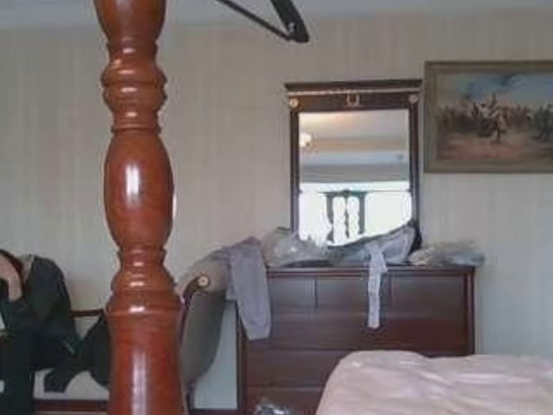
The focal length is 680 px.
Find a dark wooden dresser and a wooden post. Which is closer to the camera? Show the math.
Dark wooden dresser: pixel (320, 303), depth ≈ 331.7 cm
Wooden post: pixel (142, 310), depth ≈ 76.2 cm
Comparison: 76.2 < 331.7
Closer to the camera: wooden post
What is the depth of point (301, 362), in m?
3.325
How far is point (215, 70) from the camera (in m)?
3.846
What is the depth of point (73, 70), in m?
3.913
